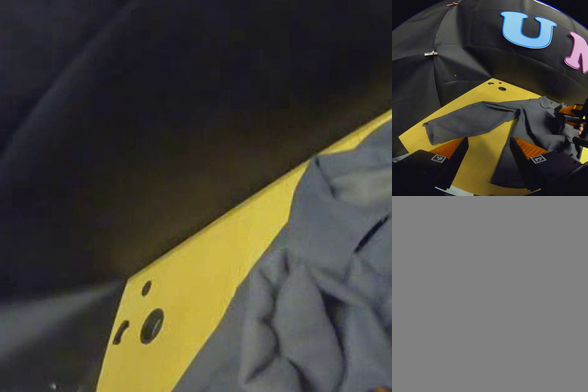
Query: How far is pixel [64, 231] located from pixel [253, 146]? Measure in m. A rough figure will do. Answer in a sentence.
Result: The distance is about 0.25 m.
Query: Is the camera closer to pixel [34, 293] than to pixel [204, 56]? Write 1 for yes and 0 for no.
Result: 0
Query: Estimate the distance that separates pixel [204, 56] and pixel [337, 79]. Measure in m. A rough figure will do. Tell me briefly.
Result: Somewhere around 0.12 m.
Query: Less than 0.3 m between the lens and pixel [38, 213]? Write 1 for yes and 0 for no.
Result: 0
